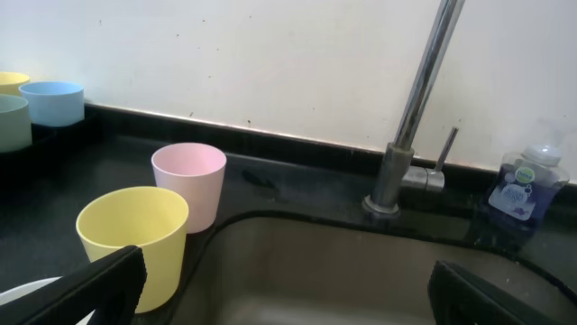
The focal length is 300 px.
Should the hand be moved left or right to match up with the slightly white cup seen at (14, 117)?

left

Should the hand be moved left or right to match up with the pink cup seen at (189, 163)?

left

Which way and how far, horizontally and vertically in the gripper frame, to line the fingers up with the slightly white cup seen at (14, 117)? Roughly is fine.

left: 33 centimetres; down: 4 centimetres

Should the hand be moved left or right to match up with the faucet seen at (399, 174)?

right

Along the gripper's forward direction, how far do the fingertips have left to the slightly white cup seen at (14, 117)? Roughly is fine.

26 centimetres

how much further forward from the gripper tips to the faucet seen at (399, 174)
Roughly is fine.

27 centimetres

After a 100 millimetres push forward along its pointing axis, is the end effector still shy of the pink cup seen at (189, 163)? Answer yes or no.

yes

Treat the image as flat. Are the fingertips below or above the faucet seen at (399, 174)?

below

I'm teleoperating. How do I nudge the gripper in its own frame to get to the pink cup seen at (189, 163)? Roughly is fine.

left: 12 centimetres; down: 8 centimetres; forward: 23 centimetres

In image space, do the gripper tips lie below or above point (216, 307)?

above

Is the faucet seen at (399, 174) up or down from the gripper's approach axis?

down

